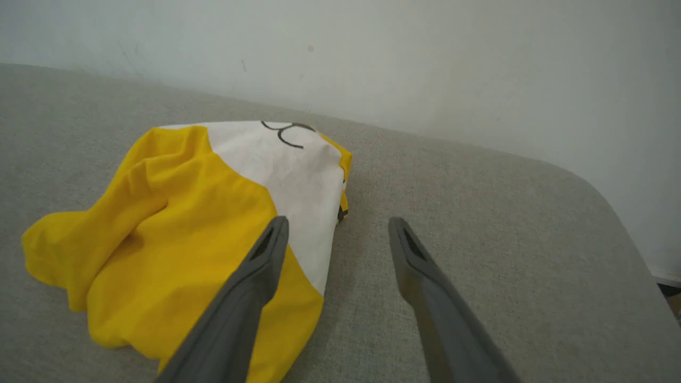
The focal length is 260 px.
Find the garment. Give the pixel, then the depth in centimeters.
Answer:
(187, 213), 14.4 centimeters

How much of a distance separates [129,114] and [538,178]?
497 millimetres

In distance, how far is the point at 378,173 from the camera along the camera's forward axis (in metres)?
0.28

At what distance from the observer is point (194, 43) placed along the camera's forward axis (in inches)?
17.88

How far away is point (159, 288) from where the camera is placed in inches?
5.24

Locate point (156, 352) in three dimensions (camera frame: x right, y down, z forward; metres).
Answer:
(-0.087, 0.079, 0.124)

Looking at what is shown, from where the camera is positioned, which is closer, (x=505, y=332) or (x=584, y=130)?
(x=505, y=332)

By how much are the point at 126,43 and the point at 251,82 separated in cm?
25.8

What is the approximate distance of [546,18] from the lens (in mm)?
309

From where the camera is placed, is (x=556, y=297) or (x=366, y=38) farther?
(x=366, y=38)

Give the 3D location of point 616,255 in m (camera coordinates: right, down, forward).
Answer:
(0.269, 0.064, 0.239)

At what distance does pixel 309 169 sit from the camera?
0.16 metres

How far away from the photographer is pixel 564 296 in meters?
0.20

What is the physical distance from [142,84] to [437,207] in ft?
1.44

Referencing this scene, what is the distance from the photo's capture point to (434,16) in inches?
13.38

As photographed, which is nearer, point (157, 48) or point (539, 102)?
point (539, 102)

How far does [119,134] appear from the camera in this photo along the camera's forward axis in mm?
279

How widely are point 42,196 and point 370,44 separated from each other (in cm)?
40.6
